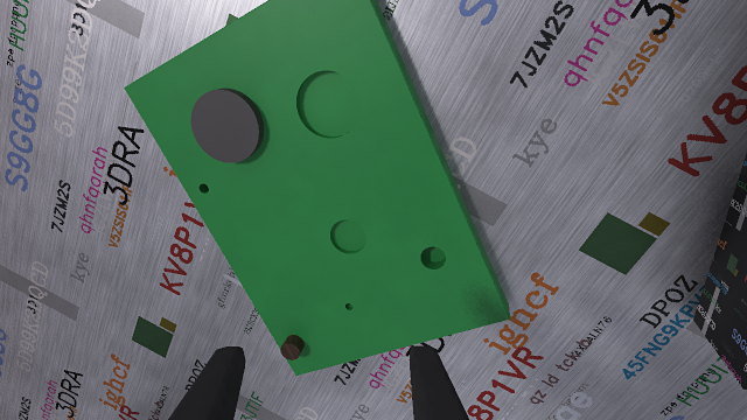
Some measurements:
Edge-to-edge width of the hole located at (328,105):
0.03 meters
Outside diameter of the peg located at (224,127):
0.04 meters
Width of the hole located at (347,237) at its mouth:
0.02 meters
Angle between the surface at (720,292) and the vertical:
0°
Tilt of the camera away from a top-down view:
24°
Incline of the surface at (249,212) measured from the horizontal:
0°
